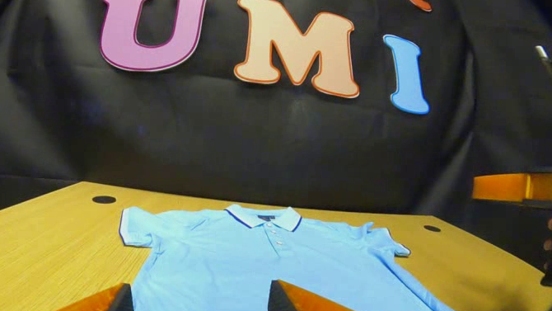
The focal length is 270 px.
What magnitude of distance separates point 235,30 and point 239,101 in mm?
221

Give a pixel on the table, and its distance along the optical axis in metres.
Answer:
(6, 270), 0.142 metres

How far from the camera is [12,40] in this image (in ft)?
1.385

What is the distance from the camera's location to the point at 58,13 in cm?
47.3

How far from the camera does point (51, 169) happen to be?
510 mm

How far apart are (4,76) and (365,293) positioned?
1001mm

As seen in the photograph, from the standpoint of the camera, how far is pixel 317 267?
1.106 ft

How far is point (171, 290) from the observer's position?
221mm

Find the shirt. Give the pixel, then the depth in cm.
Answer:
[243, 270], 29.6 cm

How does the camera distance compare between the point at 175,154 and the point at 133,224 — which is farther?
the point at 175,154

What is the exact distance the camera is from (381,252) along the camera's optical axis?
400 mm

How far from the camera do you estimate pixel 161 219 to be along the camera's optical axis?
1.367 ft

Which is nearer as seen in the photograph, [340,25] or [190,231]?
[190,231]

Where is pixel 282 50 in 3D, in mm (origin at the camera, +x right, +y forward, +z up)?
(31, 638, 305)

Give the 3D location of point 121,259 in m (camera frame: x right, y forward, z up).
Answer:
(-0.184, 0.259, -0.146)

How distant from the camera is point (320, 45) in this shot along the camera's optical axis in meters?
0.659

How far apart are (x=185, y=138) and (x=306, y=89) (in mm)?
336

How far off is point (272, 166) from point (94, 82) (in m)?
0.524

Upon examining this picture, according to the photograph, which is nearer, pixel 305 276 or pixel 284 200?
pixel 305 276
